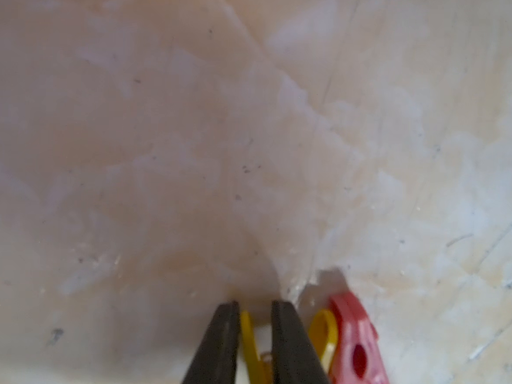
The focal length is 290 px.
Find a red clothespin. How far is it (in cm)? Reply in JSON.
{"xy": [357, 370], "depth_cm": 9.8}
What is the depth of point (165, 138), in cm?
8.8
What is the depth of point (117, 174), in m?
0.088
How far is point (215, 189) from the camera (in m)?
0.092
